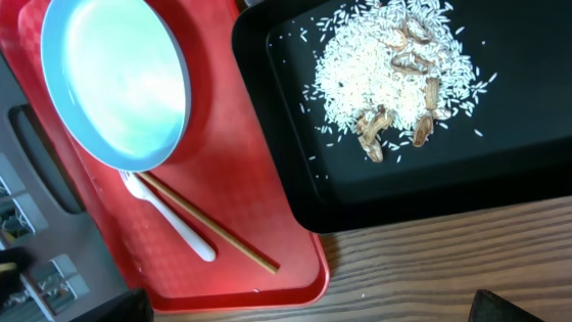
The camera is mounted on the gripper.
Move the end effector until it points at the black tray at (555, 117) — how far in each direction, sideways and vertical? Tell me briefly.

Go 17.2 centimetres right and 1.7 centimetres up.

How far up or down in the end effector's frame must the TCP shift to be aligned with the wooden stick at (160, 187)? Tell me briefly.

It's 8.8 centimetres down in the gripper's frame.

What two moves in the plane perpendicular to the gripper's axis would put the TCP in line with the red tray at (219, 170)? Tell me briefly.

You'd move 9.7 centimetres left and 6.0 centimetres down.

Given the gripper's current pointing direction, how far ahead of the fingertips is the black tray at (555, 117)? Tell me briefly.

Approx. 16.0 centimetres.

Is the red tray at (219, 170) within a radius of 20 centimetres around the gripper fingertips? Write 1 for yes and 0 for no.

0

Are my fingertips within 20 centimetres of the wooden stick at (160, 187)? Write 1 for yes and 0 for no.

0

